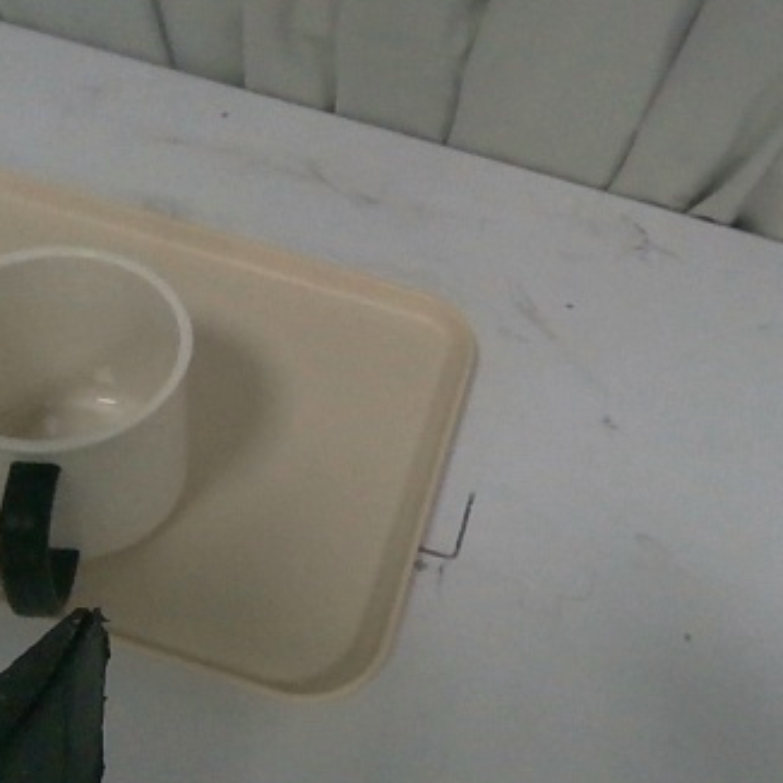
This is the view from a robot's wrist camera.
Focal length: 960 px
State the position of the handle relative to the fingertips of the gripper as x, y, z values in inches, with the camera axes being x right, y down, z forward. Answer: -4.6, 1.2, 7.8
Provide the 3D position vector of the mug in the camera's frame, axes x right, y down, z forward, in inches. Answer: -5.4, -0.7, 15.7
